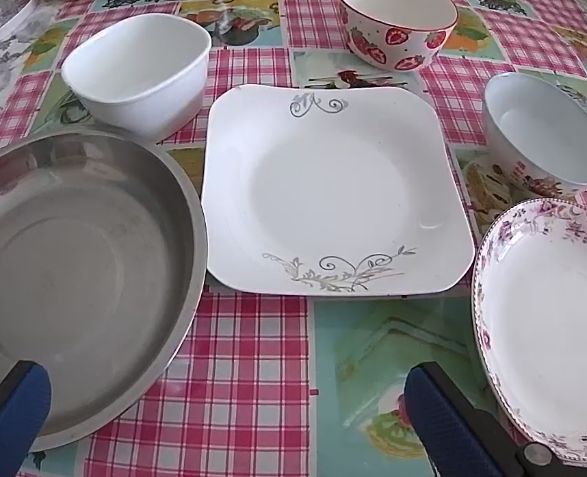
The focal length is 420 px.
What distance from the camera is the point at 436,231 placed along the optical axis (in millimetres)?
259

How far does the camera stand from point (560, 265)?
0.265 meters

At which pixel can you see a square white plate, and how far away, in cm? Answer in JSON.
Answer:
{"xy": [330, 191], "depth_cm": 28.5}

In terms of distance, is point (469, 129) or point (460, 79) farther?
point (460, 79)

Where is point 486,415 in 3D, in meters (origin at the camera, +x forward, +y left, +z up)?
(0.082, -0.045, -0.039)

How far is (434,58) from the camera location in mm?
384

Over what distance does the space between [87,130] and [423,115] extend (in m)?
0.250

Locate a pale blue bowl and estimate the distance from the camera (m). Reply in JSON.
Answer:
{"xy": [544, 134], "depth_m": 0.299}

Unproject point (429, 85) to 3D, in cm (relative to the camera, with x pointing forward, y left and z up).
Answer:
(36.0, -13.1, 14.1)

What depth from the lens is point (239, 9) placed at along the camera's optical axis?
41.4cm

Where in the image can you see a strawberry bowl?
(398, 18)

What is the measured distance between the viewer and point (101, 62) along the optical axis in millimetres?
308

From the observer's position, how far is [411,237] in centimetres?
26.4

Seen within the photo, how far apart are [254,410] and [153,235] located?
0.133 m

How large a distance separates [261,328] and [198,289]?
4.7 centimetres

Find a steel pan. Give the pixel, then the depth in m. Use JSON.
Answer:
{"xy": [52, 280], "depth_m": 0.250}

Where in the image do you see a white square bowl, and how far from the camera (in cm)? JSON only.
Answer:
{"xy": [137, 68], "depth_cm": 33.7}

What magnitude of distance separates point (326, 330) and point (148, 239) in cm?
13.1

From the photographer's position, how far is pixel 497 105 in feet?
0.969

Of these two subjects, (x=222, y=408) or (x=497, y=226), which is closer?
(x=222, y=408)

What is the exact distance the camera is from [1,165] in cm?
26.7

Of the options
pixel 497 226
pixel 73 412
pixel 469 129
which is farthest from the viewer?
pixel 469 129

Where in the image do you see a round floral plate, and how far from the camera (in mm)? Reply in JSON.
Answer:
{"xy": [568, 321], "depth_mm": 243}
